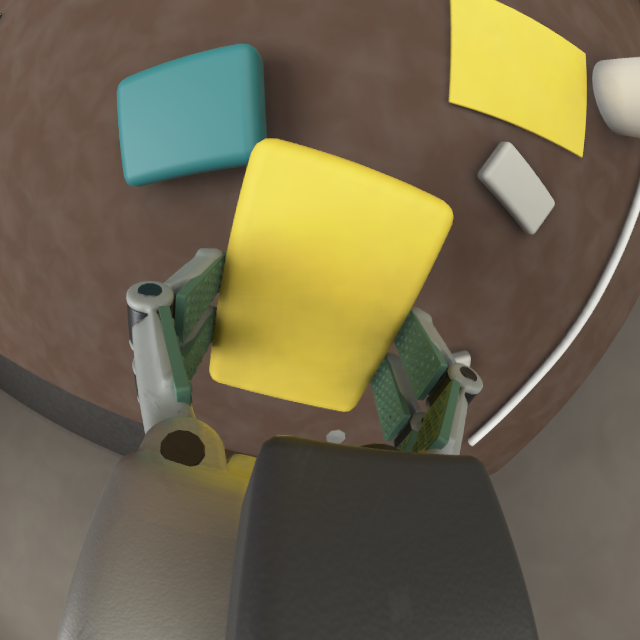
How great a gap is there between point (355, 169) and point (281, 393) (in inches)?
4.65

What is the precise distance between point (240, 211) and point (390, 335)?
0.088 m

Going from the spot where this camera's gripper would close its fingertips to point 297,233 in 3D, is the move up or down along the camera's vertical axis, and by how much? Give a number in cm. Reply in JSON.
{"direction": "up", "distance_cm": 4.0}

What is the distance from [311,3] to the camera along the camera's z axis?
5.25 inches

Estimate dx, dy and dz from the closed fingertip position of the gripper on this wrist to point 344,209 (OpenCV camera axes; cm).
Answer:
(1.6, -4.9, -3.1)

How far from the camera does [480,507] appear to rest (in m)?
0.025

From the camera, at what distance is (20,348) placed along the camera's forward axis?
0.318 meters

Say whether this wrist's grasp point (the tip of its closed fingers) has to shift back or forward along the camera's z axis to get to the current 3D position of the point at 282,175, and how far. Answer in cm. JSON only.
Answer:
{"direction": "back", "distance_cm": 3.8}

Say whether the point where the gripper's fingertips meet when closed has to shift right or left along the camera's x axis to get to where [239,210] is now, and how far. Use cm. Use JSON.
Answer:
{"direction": "left", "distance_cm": 2.5}

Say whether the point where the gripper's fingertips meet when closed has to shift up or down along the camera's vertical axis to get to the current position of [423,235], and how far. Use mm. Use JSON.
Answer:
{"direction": "up", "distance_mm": 41}

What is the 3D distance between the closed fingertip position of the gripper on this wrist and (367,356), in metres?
0.033

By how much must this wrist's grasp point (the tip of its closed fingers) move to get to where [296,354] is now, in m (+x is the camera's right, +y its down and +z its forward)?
(-0.005, 0.011, 0.004)

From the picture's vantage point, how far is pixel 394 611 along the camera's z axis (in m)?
0.014

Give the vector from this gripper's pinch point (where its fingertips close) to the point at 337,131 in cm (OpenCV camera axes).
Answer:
(2.1, -16.1, 6.4)

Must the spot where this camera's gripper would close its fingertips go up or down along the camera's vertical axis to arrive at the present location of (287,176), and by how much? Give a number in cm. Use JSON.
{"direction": "up", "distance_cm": 6.0}

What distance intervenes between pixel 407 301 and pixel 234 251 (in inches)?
3.11

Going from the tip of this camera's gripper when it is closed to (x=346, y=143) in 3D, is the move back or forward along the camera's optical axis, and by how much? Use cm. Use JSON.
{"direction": "forward", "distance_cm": 7.0}

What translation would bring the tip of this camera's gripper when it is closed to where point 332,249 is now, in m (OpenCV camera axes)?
(0.012, -0.034, -0.023)

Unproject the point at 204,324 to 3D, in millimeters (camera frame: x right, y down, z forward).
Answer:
(-53, 2, 124)

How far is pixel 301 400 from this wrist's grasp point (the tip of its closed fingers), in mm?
45
